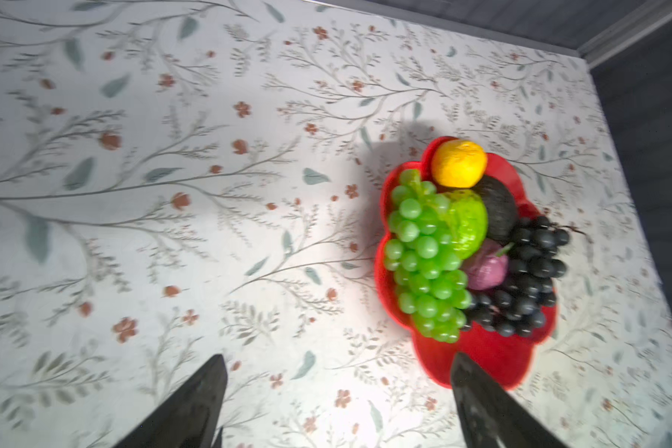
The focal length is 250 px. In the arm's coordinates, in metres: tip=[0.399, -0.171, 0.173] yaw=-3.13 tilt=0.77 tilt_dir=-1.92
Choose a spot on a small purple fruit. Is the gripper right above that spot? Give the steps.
Small purple fruit: pixel (487, 267)
Where the gripper would land: (280, 323)
Gap right in the picture ≈ 0.211 m
Gap up in the picture ≈ 0.050 m
Picture right, in the arm's axes = (cos(yaw), sin(yaw)) = (cos(-3.13), sin(-3.13)) = (-1.000, -0.012)
Picture up, in the arm's axes = (-sin(yaw), cos(yaw)) = (0.012, -1.000)
Move = gap right * picture right + gap up * picture up = 0.211 * (-1.000, -0.012) + 0.050 * (0.012, -1.000) = (-0.210, -0.053) m
New position = tip + move = (0.399, -0.171) + (-0.210, -0.053) = (0.189, -0.224) m
Distance to move = sqrt((-0.210)^2 + (-0.053)^2) = 0.217 m
Lined up (within 0.02 m)? 0.217 >= 0.02, so no
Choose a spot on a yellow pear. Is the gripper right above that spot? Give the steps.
Yellow pear: pixel (459, 162)
Where the gripper would land: (280, 323)
Gap right in the picture ≈ 0.165 m
Gap up in the picture ≈ 0.146 m
Picture right, in the arm's axes = (cos(yaw), sin(yaw)) = (cos(-3.13), sin(-3.13)) = (-1.000, -0.012)
Picture up, in the arm's axes = (-sin(yaw), cos(yaw)) = (0.012, -1.000)
Move = gap right * picture right + gap up * picture up = 0.165 * (-1.000, -0.012) + 0.146 * (0.012, -1.000) = (-0.163, -0.148) m
New position = tip + move = (0.399, -0.171) + (-0.163, -0.148) = (0.236, -0.319) m
Distance to move = sqrt((-0.163)^2 + (-0.148)^2) = 0.220 m
Lined up (within 0.02 m)? 0.220 >= 0.02, so no
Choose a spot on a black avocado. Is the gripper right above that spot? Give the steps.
Black avocado: pixel (498, 211)
Where the gripper would land: (280, 323)
Gap right in the picture ≈ 0.230 m
Gap up in the picture ≈ 0.107 m
Picture right, in the arm's axes = (cos(yaw), sin(yaw)) = (cos(-3.13), sin(-3.13)) = (-1.000, -0.012)
Picture up, in the arm's axes = (-sin(yaw), cos(yaw)) = (0.012, -1.000)
Move = gap right * picture right + gap up * picture up = 0.230 * (-1.000, -0.012) + 0.107 * (0.012, -1.000) = (-0.229, -0.110) m
New position = tip + move = (0.399, -0.171) + (-0.229, -0.110) = (0.170, -0.281) m
Distance to move = sqrt((-0.229)^2 + (-0.110)^2) = 0.254 m
Lined up (within 0.02 m)? 0.254 >= 0.02, so no
